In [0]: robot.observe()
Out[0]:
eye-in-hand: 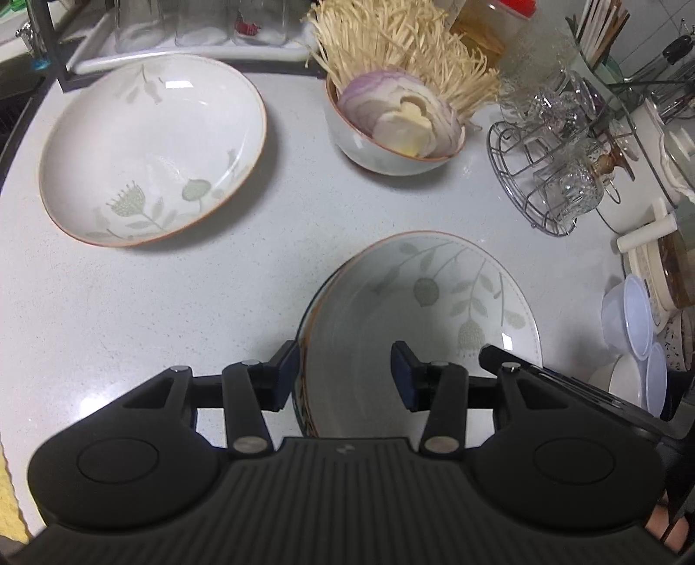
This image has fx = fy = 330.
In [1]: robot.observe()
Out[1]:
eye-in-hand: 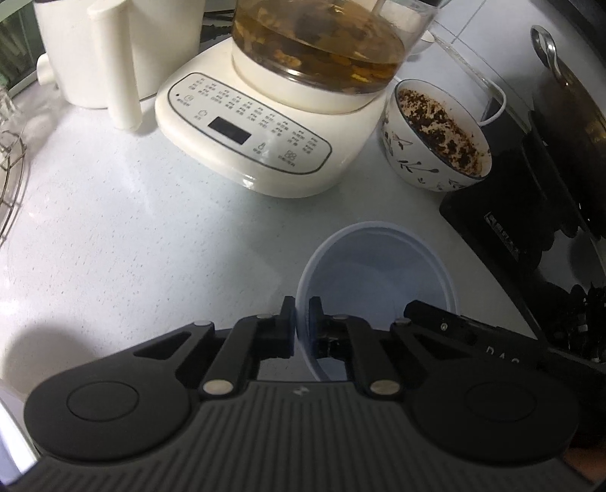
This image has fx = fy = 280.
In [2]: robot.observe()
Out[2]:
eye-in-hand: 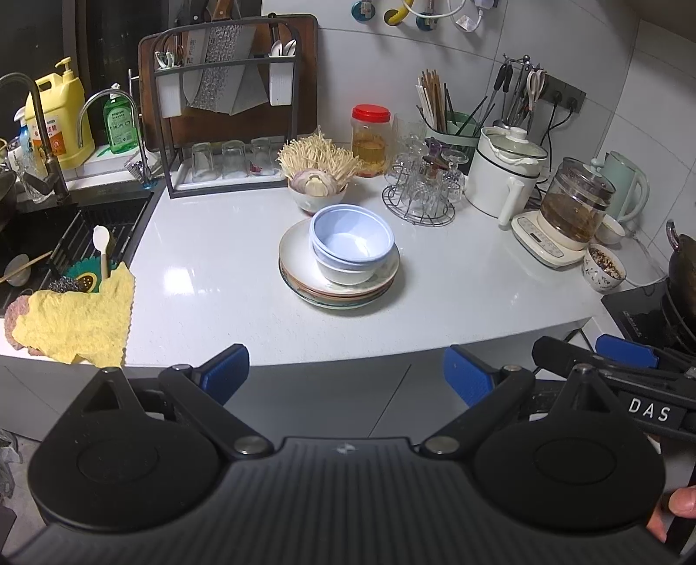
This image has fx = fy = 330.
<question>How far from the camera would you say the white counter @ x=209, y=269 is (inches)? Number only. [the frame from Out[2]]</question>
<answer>20.3</answer>
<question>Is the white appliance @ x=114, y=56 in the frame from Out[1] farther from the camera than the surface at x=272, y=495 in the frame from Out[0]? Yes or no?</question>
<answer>yes</answer>
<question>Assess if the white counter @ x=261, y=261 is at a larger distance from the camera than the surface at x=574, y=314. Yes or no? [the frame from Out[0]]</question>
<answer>no</answer>
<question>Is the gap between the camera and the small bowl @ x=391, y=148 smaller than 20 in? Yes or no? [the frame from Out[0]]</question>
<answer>yes</answer>
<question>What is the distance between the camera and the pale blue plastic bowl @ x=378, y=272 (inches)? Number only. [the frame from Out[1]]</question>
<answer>7.9</answer>
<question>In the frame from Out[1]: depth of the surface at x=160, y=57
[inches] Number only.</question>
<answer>7.2</answer>
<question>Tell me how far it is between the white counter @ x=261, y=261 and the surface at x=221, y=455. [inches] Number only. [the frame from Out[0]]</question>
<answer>6.9</answer>
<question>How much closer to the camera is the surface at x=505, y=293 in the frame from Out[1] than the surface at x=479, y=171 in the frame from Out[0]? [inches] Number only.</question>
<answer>2.3</answer>
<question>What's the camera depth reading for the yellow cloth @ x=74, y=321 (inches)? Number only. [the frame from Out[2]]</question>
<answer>15.0</answer>
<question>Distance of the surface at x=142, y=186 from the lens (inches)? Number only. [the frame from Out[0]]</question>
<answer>8.0</answer>
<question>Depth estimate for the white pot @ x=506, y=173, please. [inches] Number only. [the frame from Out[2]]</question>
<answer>25.7</answer>
